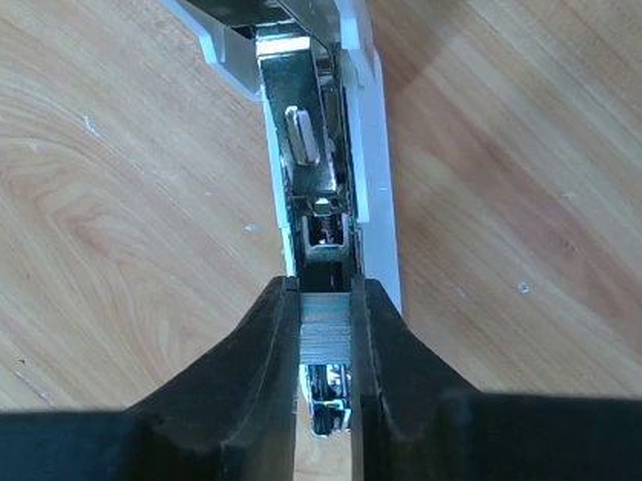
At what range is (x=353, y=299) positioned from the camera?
0.130 metres

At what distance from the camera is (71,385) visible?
8.22 inches

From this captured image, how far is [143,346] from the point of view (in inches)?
7.89

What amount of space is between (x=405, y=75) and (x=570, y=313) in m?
0.078

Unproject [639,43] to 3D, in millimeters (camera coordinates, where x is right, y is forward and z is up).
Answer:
(76, 155, 47)

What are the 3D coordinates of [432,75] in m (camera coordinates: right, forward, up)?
(0.028, 0.164, 0.041)

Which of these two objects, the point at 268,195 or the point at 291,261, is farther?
the point at 268,195

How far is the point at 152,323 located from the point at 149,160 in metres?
0.050

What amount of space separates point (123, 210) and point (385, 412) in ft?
0.436

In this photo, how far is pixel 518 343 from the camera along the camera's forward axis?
182 mm

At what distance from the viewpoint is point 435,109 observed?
0.166 metres

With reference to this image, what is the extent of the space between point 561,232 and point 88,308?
138mm

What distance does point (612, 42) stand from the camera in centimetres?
15.5

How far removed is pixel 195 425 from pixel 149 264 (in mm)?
127

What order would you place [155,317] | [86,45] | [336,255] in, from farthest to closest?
[155,317], [86,45], [336,255]

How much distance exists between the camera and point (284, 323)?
0.114 metres

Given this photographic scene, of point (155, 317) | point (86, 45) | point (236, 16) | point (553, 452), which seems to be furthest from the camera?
point (155, 317)

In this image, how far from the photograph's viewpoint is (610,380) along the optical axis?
0.595 ft

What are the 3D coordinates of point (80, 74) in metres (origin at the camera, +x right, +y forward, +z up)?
(-0.066, 0.177, 0.045)

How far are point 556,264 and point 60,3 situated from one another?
14.9cm

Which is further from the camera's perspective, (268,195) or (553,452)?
(268,195)

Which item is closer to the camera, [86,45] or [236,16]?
[236,16]

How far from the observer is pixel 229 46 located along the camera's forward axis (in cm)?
11.8
